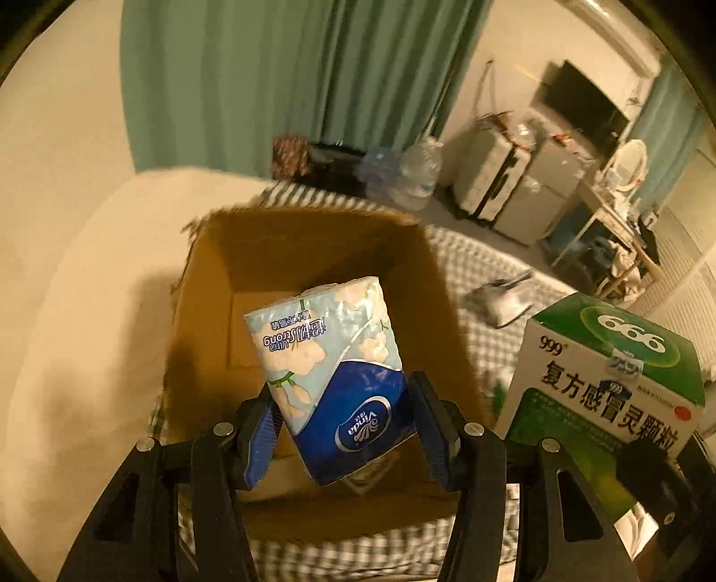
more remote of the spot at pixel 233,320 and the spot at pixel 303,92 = spot at pixel 303,92
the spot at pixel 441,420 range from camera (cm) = 8
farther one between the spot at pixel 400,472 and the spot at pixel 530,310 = spot at pixel 530,310
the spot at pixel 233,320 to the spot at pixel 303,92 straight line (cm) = 166
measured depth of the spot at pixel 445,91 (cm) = 131
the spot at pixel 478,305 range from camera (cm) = 40
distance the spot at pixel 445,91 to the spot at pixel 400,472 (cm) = 199
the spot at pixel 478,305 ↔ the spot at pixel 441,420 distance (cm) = 37
